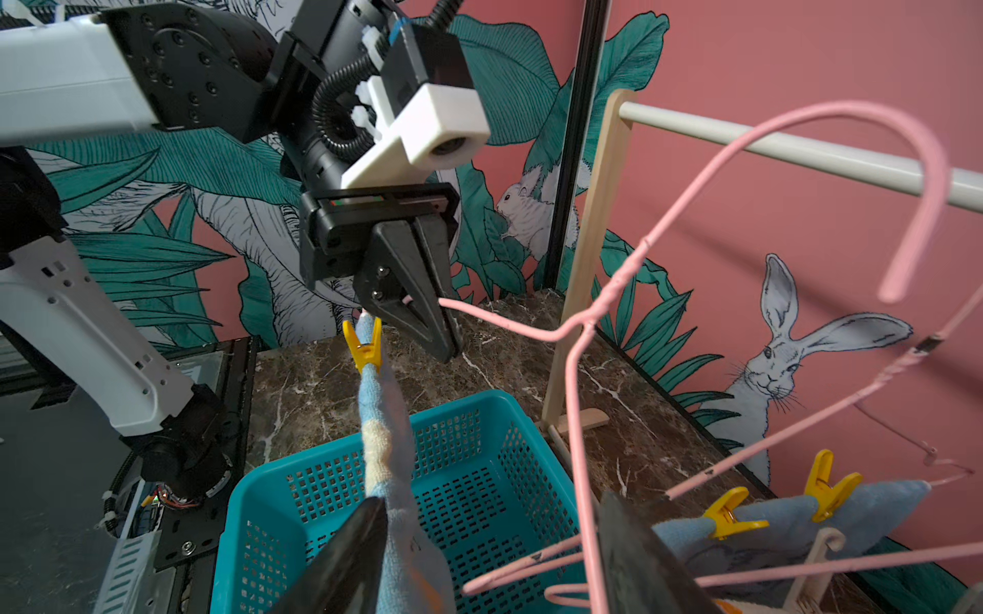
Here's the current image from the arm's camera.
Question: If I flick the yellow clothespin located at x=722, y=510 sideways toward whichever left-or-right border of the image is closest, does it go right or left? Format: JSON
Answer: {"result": "right"}

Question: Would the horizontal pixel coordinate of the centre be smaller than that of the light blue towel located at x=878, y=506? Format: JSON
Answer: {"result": "yes"}

